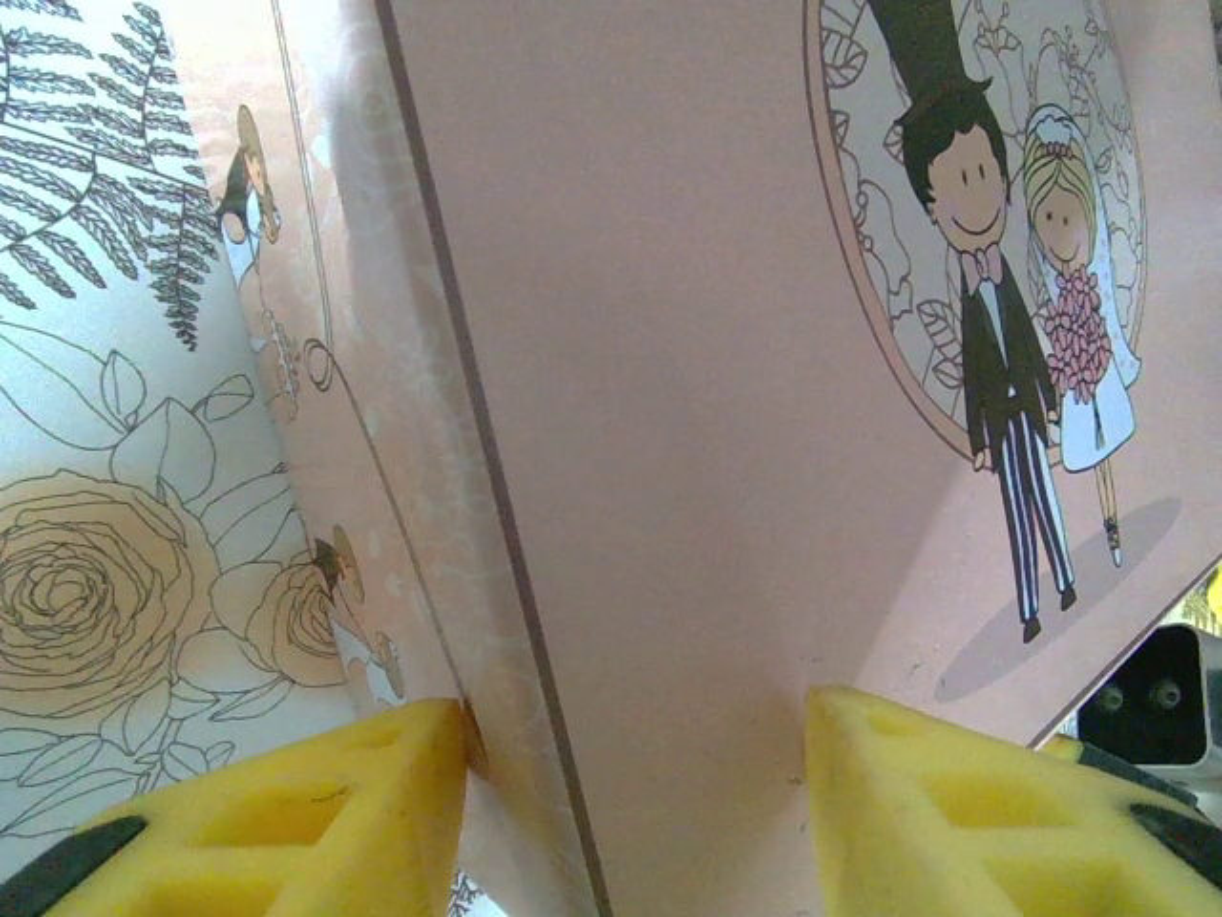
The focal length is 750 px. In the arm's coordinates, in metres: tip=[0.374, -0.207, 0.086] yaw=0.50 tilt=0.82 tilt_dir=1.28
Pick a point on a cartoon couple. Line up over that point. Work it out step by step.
Cartoon couple: pixel (1020, 390)
Where the gripper would land: (631, 731)
Gap right in the image ≈ 0.069 m
Gap up in the image ≈ 0.047 m
Image right, in the arm's axes = (cos(yaw), sin(yaw)) = (cos(0.50), sin(0.50)) = (0.878, 0.479)
Image up, in the arm's axes = (-sin(yaw), cos(yaw)) = (-0.479, 0.878)
Move = gap right × image right + gap up × image up = 0.069 × (0.878, 0.479) + 0.047 × (-0.479, 0.878) = (0.038, 0.074) m
New position = tip + move = (0.374, -0.207) + (0.038, 0.074) = (0.412, -0.133) m
Distance to move = √(0.038² + 0.074²) = 0.083 m
Lined up already (within 0.02 m)? 0.083 ≥ 0.02, so no
